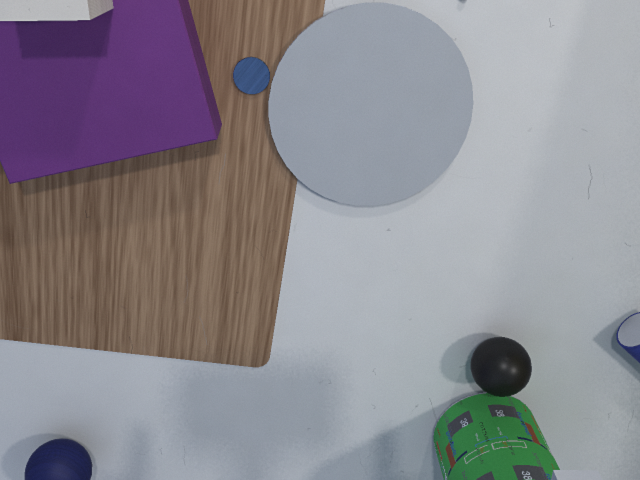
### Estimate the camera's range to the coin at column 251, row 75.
Approx. 13.4 in

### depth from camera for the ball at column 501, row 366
Approx. 15.3 in

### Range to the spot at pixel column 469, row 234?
Approx. 15.2 in

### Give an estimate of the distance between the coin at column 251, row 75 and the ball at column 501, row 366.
Approx. 8.3 in

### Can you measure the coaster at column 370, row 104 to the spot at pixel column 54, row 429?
Approx. 11.3 in

